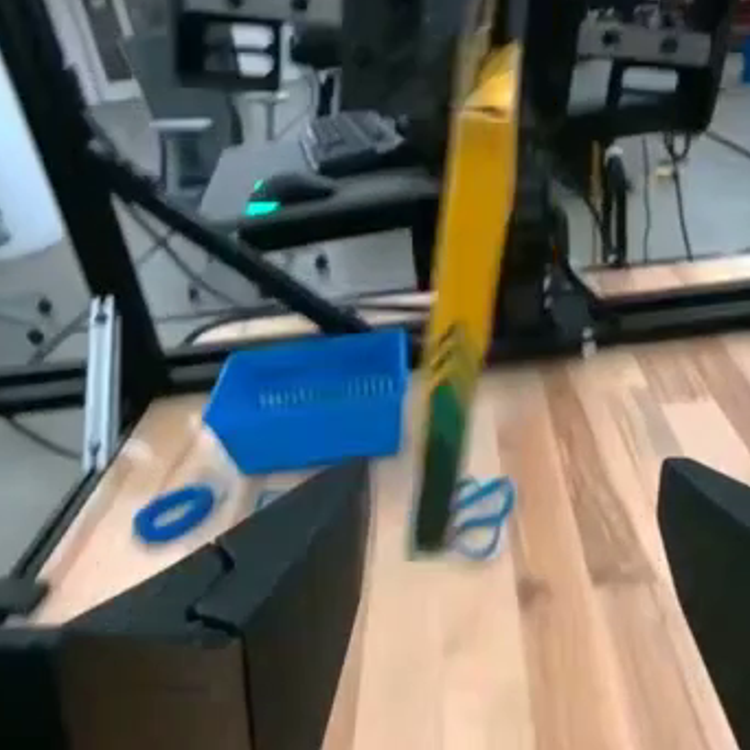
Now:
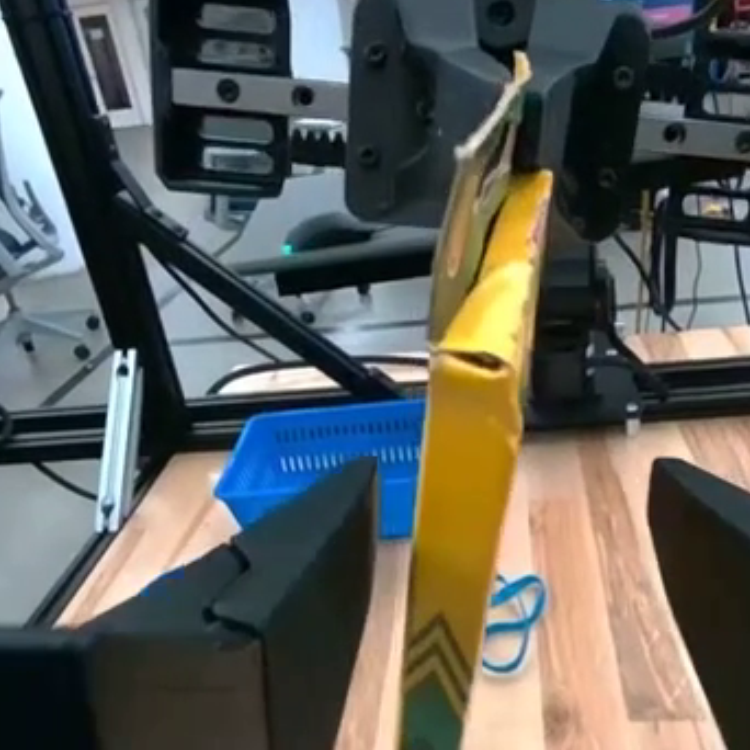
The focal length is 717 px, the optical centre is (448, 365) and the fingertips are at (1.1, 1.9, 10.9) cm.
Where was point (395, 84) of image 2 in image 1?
out of view
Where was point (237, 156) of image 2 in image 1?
[241, 59]
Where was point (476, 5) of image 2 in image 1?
out of view
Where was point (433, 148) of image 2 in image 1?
[421, 33]
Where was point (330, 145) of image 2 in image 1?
[321, 50]
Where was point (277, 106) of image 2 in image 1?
[277, 11]
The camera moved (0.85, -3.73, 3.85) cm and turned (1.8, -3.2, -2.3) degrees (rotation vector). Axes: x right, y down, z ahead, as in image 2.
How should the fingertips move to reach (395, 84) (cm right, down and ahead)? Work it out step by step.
Match in image 1: out of view, so can't triangulate
Depth: about 17.5 cm
Right of the camera = (x - centre x) * depth / focal length = (395 - 448) * 17.5 / 717 = -1.3 cm
Down from the camera = (y - centre y) * depth / focal length = (84 - 365) * 17.5 / 717 = -6.9 cm
Offset = (right, down, depth) - fingertips = (-1.3, -6.9, 17.5) - (1.1, 1.9, 10.9) = (-2.4, -8.8, 6.6) cm
Between the fingers? no
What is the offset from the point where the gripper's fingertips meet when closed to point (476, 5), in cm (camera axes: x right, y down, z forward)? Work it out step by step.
Match in image 1: out of view, so can't triangulate
Depth: about 16.8 cm
Right of the camera = (x - centre x) * depth / focal length = (476 - 448) * 16.8 / 717 = 0.7 cm
Down from the camera = (y - centre y) * depth / focal length = (5 - 365) * 16.8 / 717 = -8.4 cm
Offset = (right, down, depth) - fingertips = (0.7, -8.4, 16.8) - (1.1, 1.9, 10.9) = (-0.4, -10.3, 5.9) cm
Between the fingers? no
